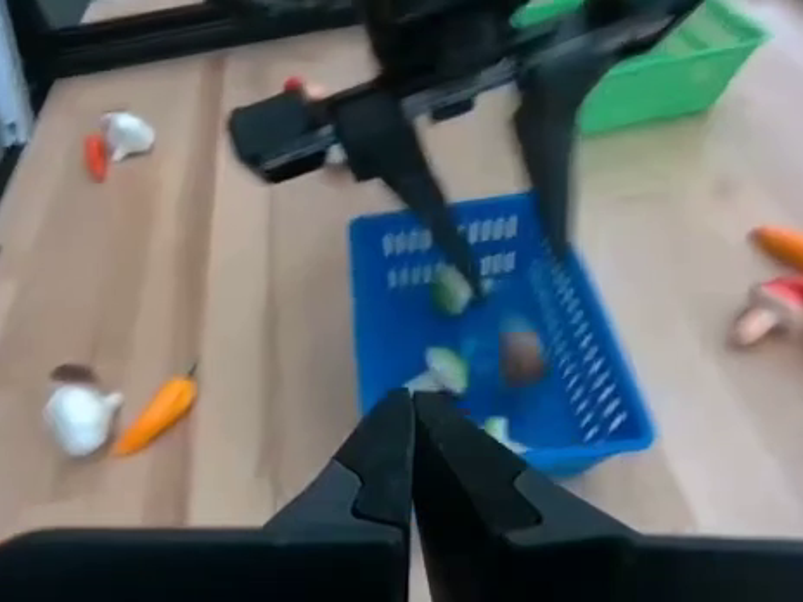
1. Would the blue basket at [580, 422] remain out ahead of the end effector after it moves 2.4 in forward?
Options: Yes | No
Yes
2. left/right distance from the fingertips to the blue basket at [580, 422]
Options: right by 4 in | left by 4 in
right by 4 in
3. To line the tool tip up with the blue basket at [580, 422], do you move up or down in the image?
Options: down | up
down
